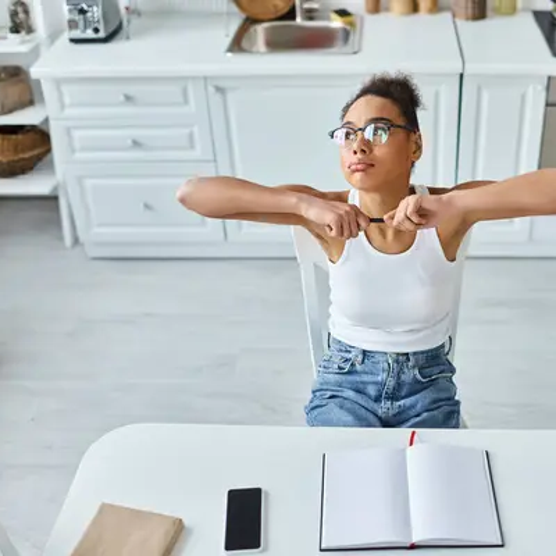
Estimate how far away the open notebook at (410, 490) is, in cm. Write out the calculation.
Endpoints: (321, 498), (494, 494)
Actual span: about 27.1 cm
Apparent span = sqrt((494 - 321)^2 + (498 - 494)^2) = 173 px
Focal length: about 830 px
Distance = focal length * actual span / apparent span = 830 * 27.1 / 173 = 130.0 cm
